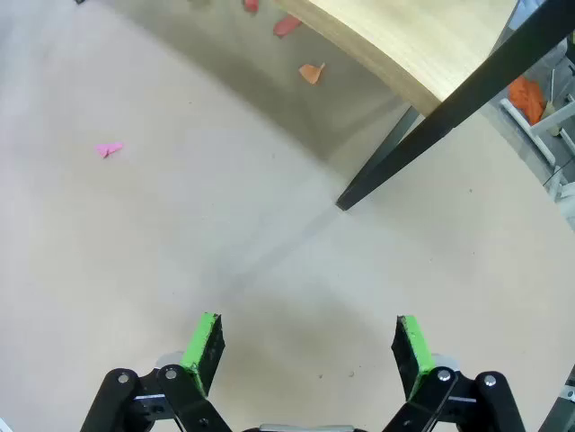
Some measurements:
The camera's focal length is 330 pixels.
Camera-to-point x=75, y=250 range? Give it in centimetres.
25.0

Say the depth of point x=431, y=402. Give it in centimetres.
7.5

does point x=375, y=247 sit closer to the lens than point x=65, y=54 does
yes

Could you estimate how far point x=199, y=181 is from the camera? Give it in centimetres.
25.6

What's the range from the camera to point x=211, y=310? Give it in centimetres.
24.0

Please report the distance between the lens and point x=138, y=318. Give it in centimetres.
23.9

